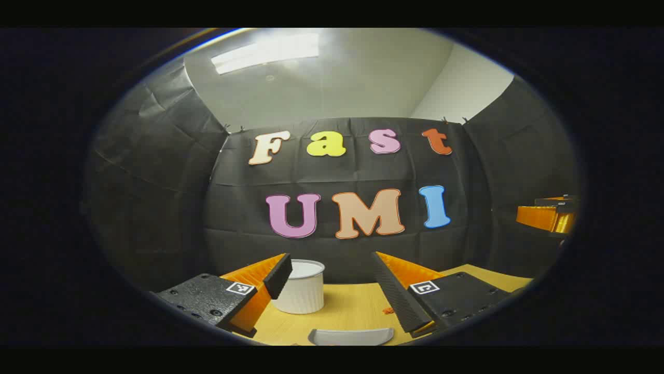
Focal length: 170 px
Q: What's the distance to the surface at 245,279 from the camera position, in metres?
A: Roughly 0.072 metres.
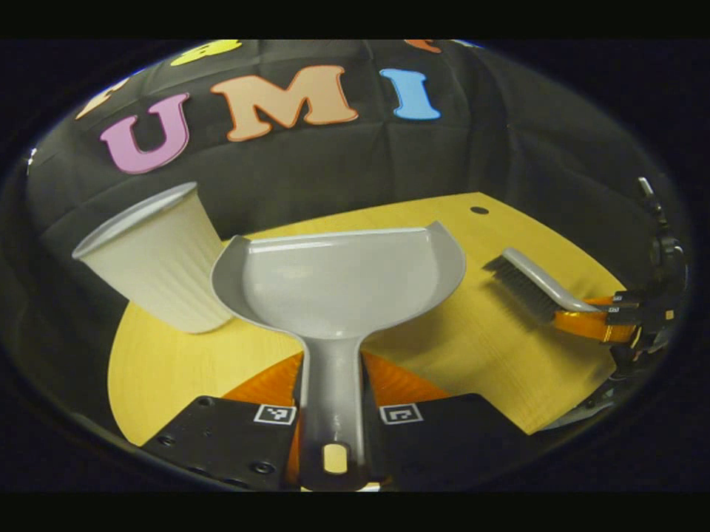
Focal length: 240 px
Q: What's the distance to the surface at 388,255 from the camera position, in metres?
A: Roughly 0.203 metres.
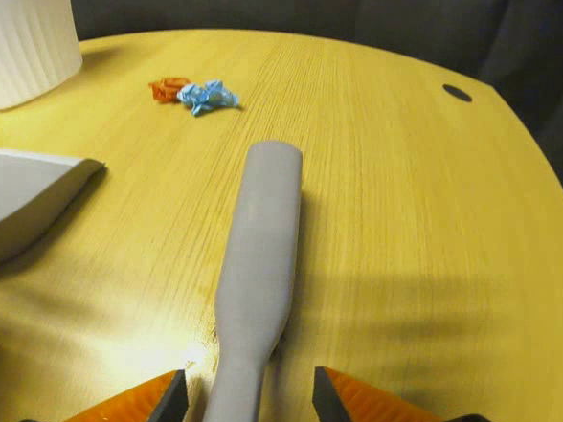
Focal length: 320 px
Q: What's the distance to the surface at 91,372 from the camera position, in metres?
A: Roughly 0.138 metres.
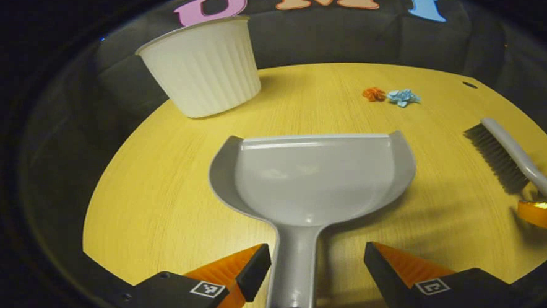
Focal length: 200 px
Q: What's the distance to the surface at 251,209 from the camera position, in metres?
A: Roughly 0.207 metres.
